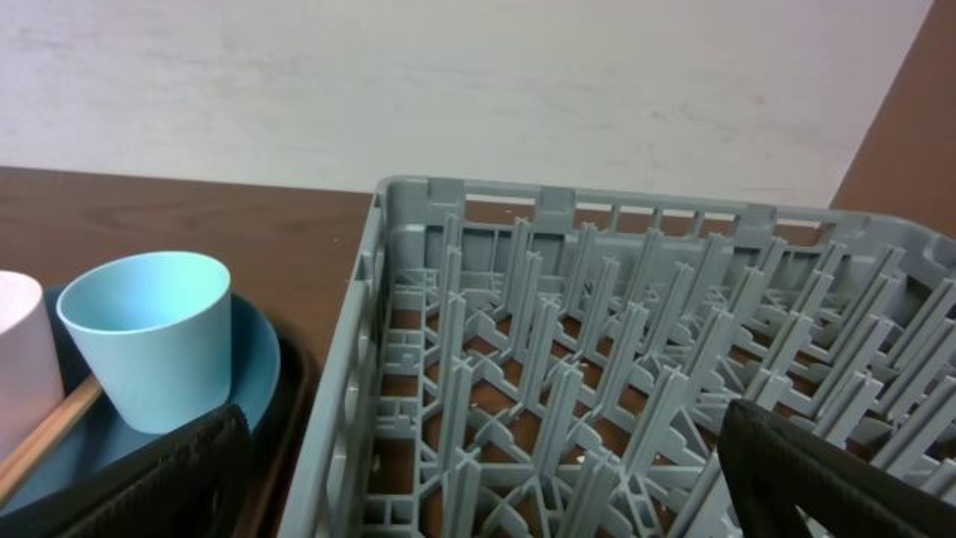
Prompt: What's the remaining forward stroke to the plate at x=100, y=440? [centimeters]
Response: Along the gripper's pointing direction, the plate lies ahead of the fingertips by 12.7 centimeters.

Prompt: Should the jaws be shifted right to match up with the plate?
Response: no

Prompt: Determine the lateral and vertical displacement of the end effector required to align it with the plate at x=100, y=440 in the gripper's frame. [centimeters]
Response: Aligning the claw with the plate at x=100, y=440 in the gripper's own frame takes 20.6 centimeters to the left and 12.5 centimeters down.

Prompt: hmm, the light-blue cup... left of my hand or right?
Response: To line up with the light-blue cup, the gripper must shift left.

